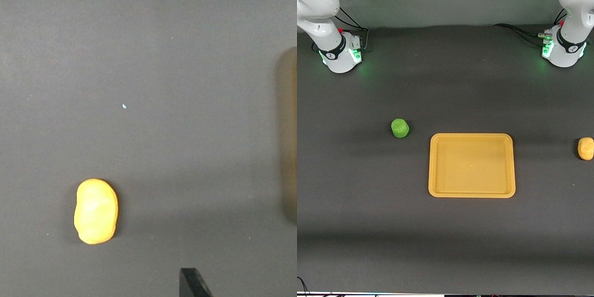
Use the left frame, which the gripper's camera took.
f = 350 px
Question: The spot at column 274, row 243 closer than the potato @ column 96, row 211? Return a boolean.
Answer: False

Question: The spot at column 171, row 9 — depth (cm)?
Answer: About 49.1 cm from the camera.

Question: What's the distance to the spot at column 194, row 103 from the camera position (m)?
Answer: It's about 0.512 m away.

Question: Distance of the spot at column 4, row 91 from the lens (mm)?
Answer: The depth is 481 mm.

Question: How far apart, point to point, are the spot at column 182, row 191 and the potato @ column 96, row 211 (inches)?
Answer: Roughly 5.4 in in a straight line.

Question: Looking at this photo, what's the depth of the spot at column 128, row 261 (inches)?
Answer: Around 21.1 in.

